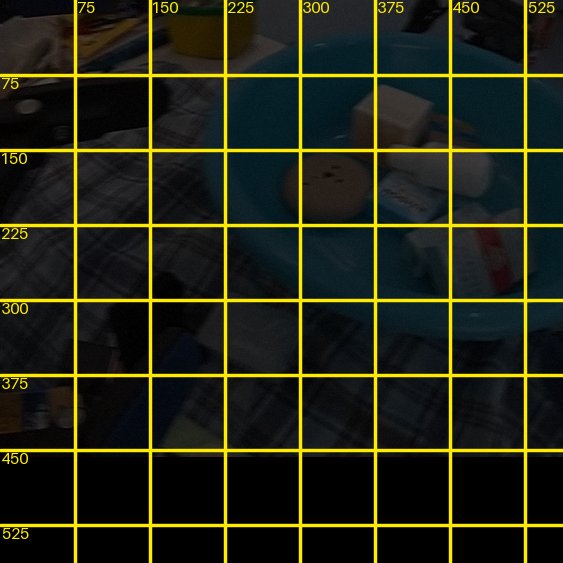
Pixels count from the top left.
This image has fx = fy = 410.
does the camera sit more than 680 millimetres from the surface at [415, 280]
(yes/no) No
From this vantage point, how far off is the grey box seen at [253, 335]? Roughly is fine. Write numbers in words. Two hundred sixty-six millimetres
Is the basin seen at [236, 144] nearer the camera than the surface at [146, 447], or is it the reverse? The surface at [146, 447]
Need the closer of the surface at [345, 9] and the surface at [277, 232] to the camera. The surface at [277, 232]
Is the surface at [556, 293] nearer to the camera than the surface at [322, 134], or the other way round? The surface at [556, 293]
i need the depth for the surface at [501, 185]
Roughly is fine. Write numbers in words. Three hundred fifty-nine millimetres
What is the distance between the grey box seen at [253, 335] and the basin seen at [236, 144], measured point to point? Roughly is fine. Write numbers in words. One hundred thirty-nine millimetres
